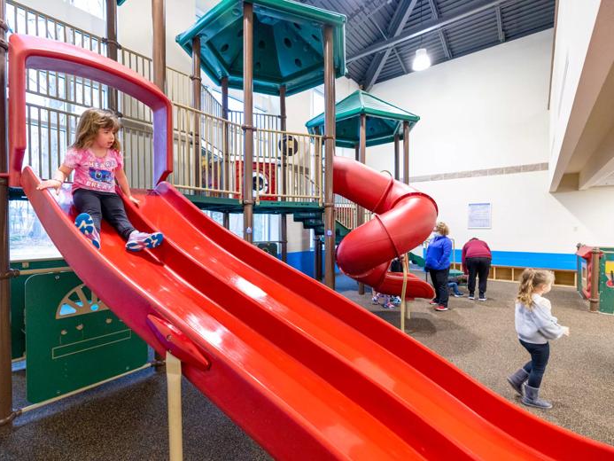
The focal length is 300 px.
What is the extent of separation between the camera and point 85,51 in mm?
2090

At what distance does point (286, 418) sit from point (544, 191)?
34.2 feet

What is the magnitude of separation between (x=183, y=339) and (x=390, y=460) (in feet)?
3.21

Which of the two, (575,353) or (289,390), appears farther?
(575,353)

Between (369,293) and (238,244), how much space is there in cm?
517

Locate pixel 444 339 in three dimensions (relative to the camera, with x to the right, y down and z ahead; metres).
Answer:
(1.75, 1.39, 3.95)

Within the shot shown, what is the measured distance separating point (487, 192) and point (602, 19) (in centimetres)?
884

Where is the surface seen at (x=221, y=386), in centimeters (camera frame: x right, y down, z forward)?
(-35, 64, 123)

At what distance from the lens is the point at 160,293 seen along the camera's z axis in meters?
1.67

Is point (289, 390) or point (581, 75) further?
point (581, 75)

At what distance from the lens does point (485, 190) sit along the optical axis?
9665 mm

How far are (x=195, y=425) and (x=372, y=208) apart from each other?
2925 millimetres

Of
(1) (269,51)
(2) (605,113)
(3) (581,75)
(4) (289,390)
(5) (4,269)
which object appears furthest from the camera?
(1) (269,51)

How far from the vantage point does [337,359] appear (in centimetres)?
149

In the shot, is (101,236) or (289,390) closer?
(289,390)

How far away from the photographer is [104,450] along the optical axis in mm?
1748

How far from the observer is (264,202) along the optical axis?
3.83 m

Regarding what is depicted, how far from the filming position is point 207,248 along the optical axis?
7.71 ft

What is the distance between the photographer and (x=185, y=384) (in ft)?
8.73

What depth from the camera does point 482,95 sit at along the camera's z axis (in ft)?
31.7

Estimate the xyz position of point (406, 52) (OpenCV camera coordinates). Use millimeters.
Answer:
(3312, -5979, 10308)

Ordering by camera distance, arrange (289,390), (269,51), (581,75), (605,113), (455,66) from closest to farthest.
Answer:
(289,390) → (581,75) → (605,113) → (269,51) → (455,66)

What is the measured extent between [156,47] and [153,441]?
11.3 feet
